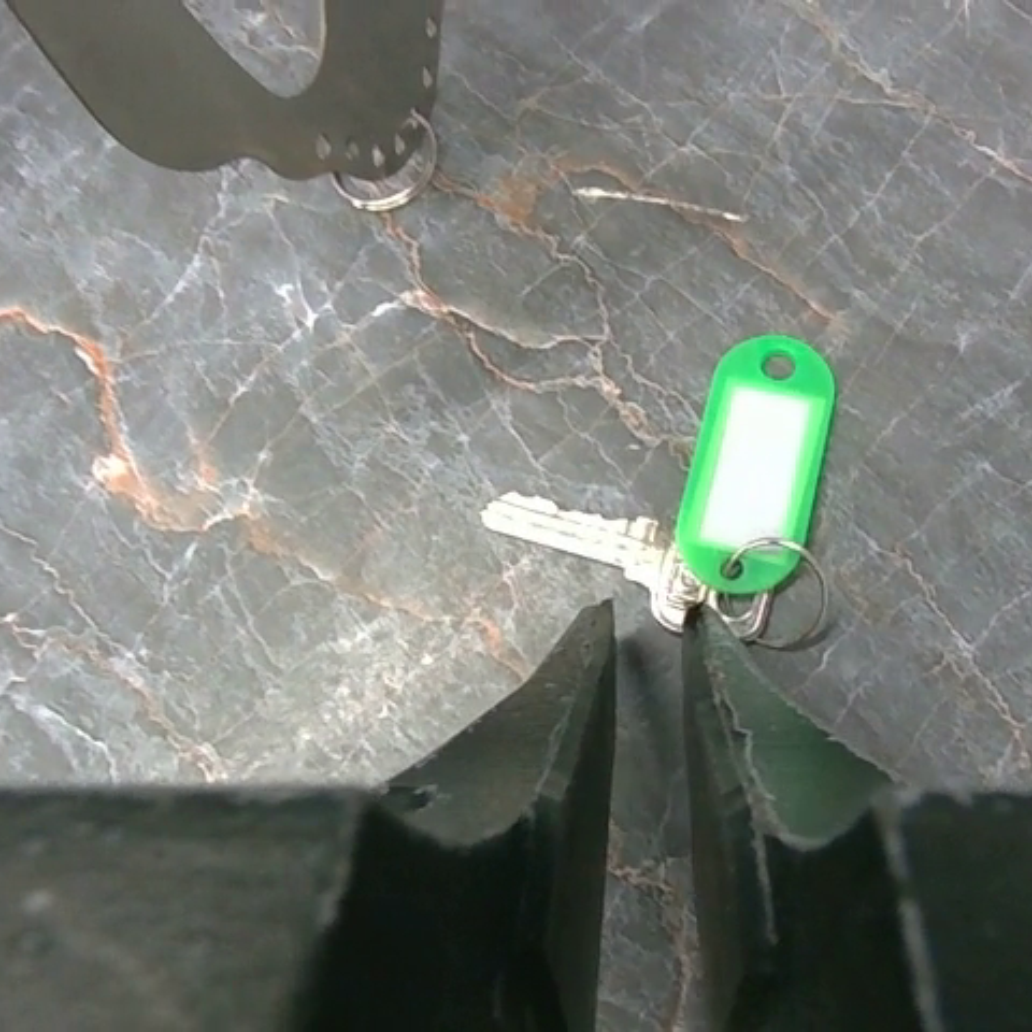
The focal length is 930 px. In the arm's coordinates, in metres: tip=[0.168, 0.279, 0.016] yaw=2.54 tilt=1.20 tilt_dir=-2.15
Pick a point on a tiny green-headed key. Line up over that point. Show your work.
Tiny green-headed key: pixel (753, 474)
Where the gripper would land: (651, 633)
Offset right in the picture ~ 0.017 m
Offset up in the picture ~ 0.026 m
Picture right, in the arm's axes = (cos(yaw), sin(yaw)) = (cos(2.54), sin(2.54)) = (-0.824, 0.566)
Picture up, in the arm's axes = (-sin(yaw), cos(yaw)) = (-0.566, -0.824)
Move = offset right * picture right + offset up * picture up = 0.017 * (-0.824, 0.566) + 0.026 * (-0.566, -0.824) = (-0.029, -0.012) m
Target = tip + move = (0.168, 0.279) + (-0.029, -0.012) = (0.139, 0.267) m
Length of the move = sqrt((-0.029)**2 + (-0.012)**2) = 0.031 m
Lined up to begin with (within 0.02 m)? 0.031 >= 0.02, so no
